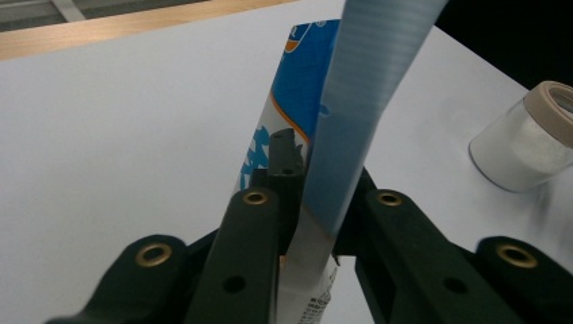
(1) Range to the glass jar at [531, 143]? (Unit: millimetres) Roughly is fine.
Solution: 280 millimetres
